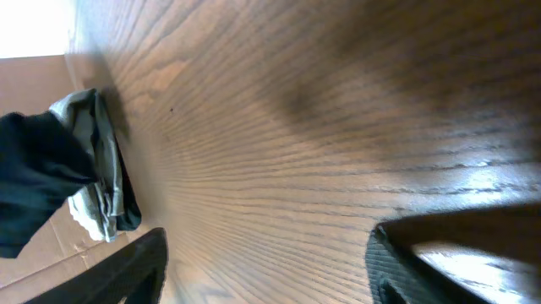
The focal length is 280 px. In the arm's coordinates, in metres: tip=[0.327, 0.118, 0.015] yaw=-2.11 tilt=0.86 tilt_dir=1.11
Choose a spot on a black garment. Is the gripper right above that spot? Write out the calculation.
Black garment: at (46, 163)
Where the gripper would land: (322, 214)
Offset right in the image ≈ -0.354 m
Offset up in the image ≈ -0.101 m (measured in the arm's xy plane; from this camera angle, the point appears above the landing spot)
Image right, in the arm's axes = (cos(yaw), sin(yaw)) = (cos(-2.11), sin(-2.11)) = (-0.513, -0.858)
Image up, in the arm's axes = (-sin(yaw), cos(yaw)) = (0.858, -0.513)
Move = offset right · image right + offset up · image up = -0.354 · (-0.513, -0.858) + (-0.101) · (0.858, -0.513) = (0.095, 0.356) m
New position = tip + move = (0.327, 0.118) + (0.095, 0.356) = (0.422, 0.474) m
Length of the move = √(0.095² + 0.356²) = 0.368 m
Lined up (within 0.02 m)? 0.368 ≥ 0.02, so no
